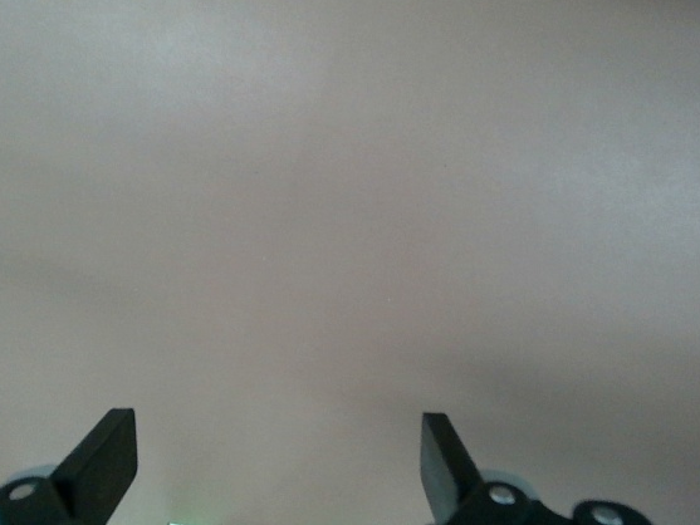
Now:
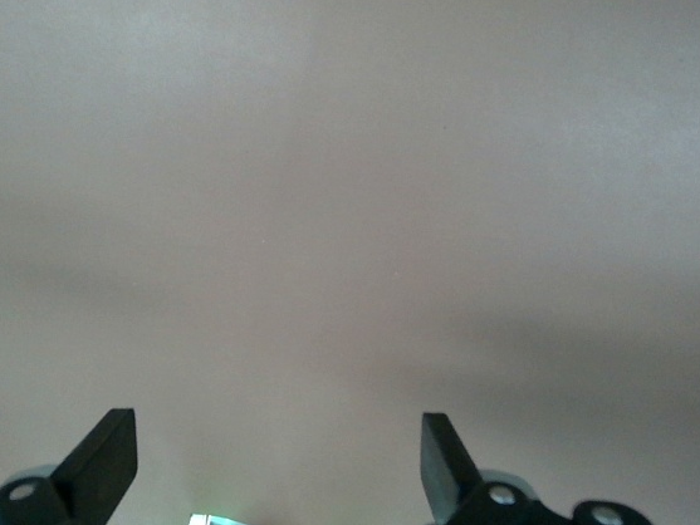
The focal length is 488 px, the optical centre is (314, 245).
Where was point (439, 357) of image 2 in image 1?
[424, 383]
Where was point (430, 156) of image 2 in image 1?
[429, 191]
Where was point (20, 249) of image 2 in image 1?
[26, 247]
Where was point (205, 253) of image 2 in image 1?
[207, 265]
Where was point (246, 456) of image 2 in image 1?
[229, 468]
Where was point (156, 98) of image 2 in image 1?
[174, 114]
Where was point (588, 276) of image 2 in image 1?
[570, 316]
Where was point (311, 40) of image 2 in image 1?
[326, 74]
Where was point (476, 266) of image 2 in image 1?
[466, 298]
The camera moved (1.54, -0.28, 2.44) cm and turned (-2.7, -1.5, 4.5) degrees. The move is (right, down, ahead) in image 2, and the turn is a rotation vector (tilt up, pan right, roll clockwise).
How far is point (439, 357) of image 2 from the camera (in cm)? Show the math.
Match in image 1: (424, 383)
Lens distortion: small
With the camera's turn undone = (424, 383) rotated by (2.7, 1.5, -4.5) degrees = (446, 350)
Shift in x = 446 - 439 = 7 px, too small to triangulate
Depth ≈ 57.7 cm
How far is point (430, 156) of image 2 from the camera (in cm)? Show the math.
Match in image 1: (429, 191)
Lens distortion: small
With the camera's turn undone = (429, 191) rotated by (2.7, 1.5, -4.5) degrees = (438, 158)
Shift in x = 438 - 430 = 8 px, too small to triangulate
Depth ≈ 53.5 cm
